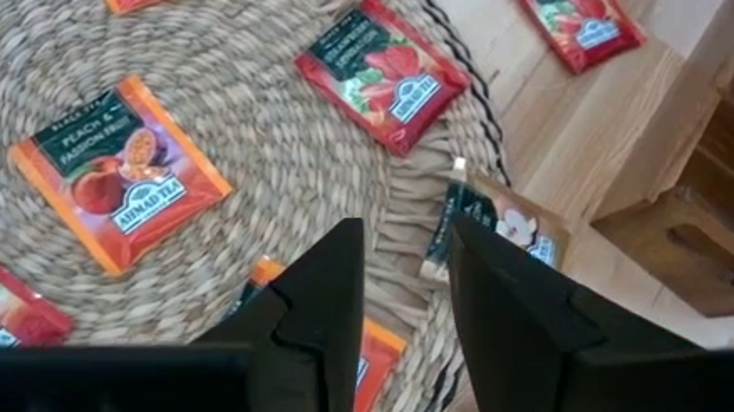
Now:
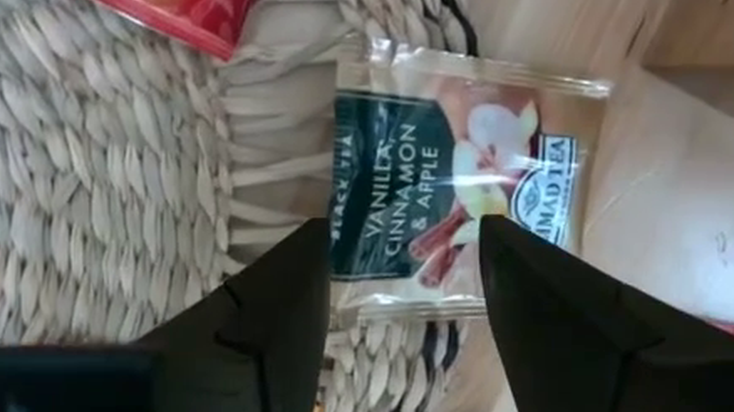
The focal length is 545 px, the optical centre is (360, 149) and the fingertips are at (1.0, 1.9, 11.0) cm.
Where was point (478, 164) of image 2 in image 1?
[507, 233]
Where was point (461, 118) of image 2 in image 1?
[502, 211]
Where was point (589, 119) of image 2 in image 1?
[561, 236]
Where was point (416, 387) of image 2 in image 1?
[458, 356]
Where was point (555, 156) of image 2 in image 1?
[544, 246]
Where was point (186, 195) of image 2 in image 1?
[364, 216]
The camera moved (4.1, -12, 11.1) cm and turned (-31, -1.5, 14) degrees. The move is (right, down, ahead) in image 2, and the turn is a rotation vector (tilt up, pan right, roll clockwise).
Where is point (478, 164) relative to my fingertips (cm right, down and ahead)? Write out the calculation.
In image 1: (507, 233)
Lens distortion: small
With the camera's turn undone = (507, 233) rotated by (31, 1.5, -14) degrees = (515, -117)
Parallax in y = -117 - 164 = -281 px
Pixels from centre = -117 - 149 = -266 px
Depth = (focal length × move down - pixels from centre × move ahead) / parallax = (545 × (-12) - (-266) × 11.1) / (-281) = (-6540 - (-2952.6)) / (-281) = -3587.4 / (-281) = 12.8 cm
Right of the camera = (x - centre x) × depth / focal length = (478 - 360) × 12.8 / 545 = 2.8 cm
Down from the camera = (y - centre y) × depth / focal length = (164 - 149) × 12.8 / 545 = 0.4 cm
From the fingertips = (right, down, depth) - fingertips = (2.8, 0.4, 12.8) - (1.0, 1.9, 11.0) = (1.8, -1.5, 1.8) cm
Between the fingers? no
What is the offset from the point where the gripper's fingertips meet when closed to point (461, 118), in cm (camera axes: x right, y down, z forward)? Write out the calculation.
In image 1: (502, 211)
Lens distortion: small
With the camera's turn undone = (502, 211) rotated by (31, 1.5, -14) degrees = (507, -142)
Parallax in y = -142 - 118 = -260 px
Pixels from centre = -142 - 149 = -291 px
Depth = (focal length × move down - pixels from centre × move ahead) / parallax = (545 × (-12) - (-291) × 11.1) / (-260) = (-6540 - (-3230.1)) / (-260) = -3309.9 / (-260) = 12.7 cm
Right of the camera = (x - centre x) × depth / focal length = (461 - 360) × 12.7 / 545 = 2.4 cm
Down from the camera = (y - centre y) × depth / focal length = (118 - 149) × 12.7 / 545 = -0.7 cm
From the fingertips = (right, down, depth) - fingertips = (2.4, -0.7, 12.7) - (1.0, 1.9, 11.0) = (1.4, -2.6, 1.7) cm
Between the fingers? no
